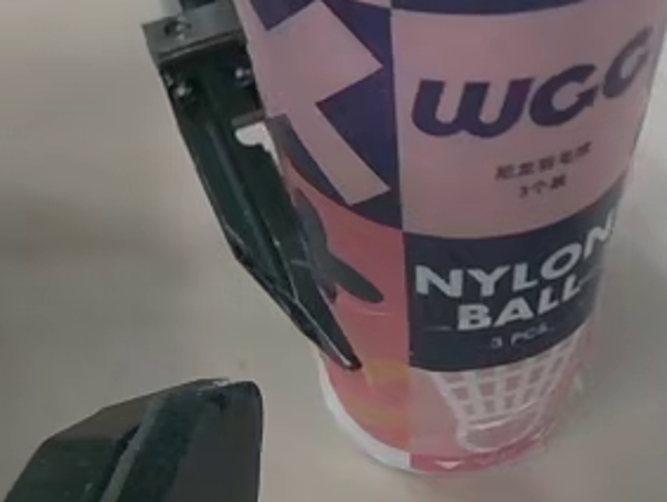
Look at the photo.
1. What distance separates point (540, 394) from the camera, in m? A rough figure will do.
0.20
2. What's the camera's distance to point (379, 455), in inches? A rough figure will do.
9
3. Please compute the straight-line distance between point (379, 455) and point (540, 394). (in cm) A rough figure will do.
4
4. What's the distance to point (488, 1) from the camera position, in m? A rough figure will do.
0.12
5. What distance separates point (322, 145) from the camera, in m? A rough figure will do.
0.15
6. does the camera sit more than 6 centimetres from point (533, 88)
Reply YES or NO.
YES
